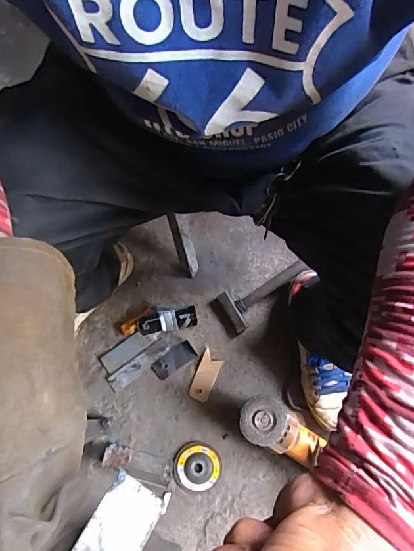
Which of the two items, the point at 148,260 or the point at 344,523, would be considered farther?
the point at 148,260

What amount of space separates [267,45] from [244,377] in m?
0.62

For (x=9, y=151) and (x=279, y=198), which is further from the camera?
(x=279, y=198)

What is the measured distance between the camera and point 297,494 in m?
0.21

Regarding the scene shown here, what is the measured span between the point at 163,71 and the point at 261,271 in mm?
591

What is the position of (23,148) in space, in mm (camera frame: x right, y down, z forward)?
(-157, -109, 354)

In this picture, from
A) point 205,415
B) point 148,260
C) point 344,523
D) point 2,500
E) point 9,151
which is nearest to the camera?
point 344,523

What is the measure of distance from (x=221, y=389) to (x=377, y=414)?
564 mm

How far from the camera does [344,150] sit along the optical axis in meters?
0.37

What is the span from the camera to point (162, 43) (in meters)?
0.23

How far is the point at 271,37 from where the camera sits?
219 mm

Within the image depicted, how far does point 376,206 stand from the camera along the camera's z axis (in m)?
0.33

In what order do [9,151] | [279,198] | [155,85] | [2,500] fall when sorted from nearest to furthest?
[2,500] → [155,85] → [9,151] → [279,198]

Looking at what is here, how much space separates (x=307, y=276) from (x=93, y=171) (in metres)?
0.45

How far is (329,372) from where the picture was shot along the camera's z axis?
0.69 m

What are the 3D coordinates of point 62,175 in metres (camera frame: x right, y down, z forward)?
(-0.128, -0.089, 0.364)

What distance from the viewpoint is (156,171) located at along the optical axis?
1.386 ft

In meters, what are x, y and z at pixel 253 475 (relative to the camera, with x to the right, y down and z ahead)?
(0.083, 0.359, 0.701)

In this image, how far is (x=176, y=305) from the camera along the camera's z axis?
31.02 inches

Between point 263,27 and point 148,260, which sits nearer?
point 263,27

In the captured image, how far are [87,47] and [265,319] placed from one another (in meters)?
0.61

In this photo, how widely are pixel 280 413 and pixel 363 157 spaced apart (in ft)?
1.42

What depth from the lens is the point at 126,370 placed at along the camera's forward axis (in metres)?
0.76
